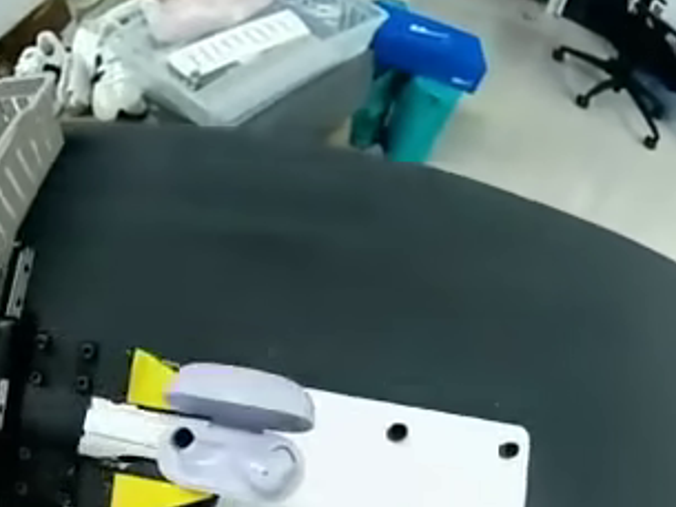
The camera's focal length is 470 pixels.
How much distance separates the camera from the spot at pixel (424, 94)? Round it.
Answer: Approximately 122 centimeters.
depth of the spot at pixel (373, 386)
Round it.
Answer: Approximately 30 centimeters.
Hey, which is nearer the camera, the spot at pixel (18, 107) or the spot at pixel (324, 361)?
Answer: The spot at pixel (324, 361).
